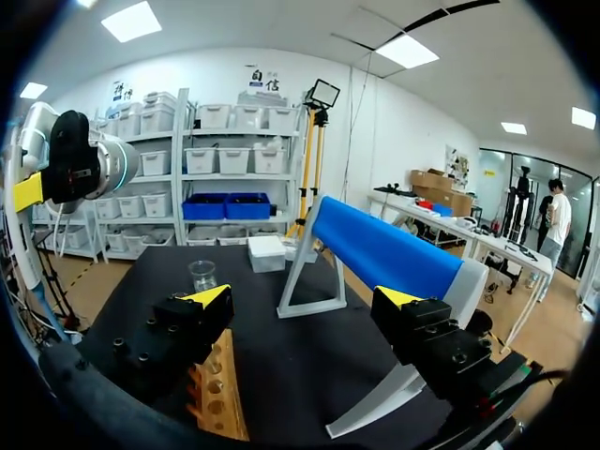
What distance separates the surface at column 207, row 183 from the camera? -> It's roughly 209.3 cm from the lens.
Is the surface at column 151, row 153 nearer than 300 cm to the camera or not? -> Yes
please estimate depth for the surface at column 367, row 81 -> Its depth is about 231.4 cm.
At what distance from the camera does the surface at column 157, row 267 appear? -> Roughly 49.9 cm.
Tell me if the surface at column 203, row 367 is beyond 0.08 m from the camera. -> Yes
